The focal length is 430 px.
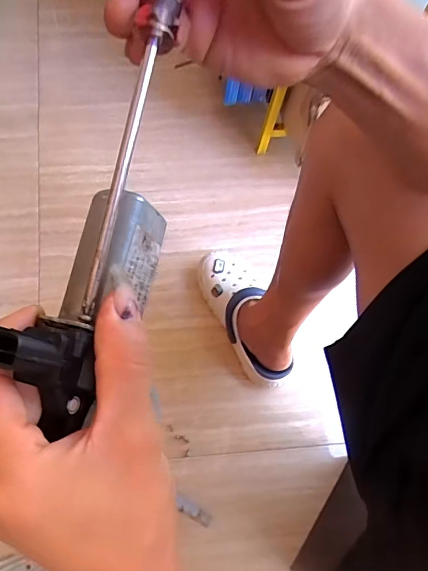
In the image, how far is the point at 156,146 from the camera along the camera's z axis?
37.19 inches

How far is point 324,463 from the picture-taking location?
736 millimetres

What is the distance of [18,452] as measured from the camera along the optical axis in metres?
0.131

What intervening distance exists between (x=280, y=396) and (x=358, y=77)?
0.579 meters

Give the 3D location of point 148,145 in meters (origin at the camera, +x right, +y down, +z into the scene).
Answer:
(-0.147, -0.284, 0.944)

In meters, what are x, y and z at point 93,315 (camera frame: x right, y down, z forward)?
(-0.051, 0.013, 0.172)

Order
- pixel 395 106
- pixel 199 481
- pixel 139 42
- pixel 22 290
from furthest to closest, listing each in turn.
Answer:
pixel 22 290 → pixel 199 481 → pixel 395 106 → pixel 139 42

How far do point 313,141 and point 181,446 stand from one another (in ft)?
1.649

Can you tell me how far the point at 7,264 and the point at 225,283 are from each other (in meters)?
0.422

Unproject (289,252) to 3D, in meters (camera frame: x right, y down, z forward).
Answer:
(0.090, -0.036, 0.585)

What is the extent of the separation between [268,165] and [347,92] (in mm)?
681

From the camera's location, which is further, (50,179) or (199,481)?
(50,179)

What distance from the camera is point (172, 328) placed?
0.803 m

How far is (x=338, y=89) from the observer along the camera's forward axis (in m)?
0.310

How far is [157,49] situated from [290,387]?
2.187ft

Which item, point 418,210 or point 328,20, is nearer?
point 328,20

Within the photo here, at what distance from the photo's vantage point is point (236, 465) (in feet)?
2.331

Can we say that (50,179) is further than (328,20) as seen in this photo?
Yes

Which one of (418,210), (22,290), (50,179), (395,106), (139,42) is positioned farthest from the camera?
(50,179)

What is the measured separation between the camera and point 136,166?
3.104ft

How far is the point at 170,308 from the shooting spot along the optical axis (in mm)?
828

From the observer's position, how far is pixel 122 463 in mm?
151

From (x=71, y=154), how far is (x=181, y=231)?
0.282 meters
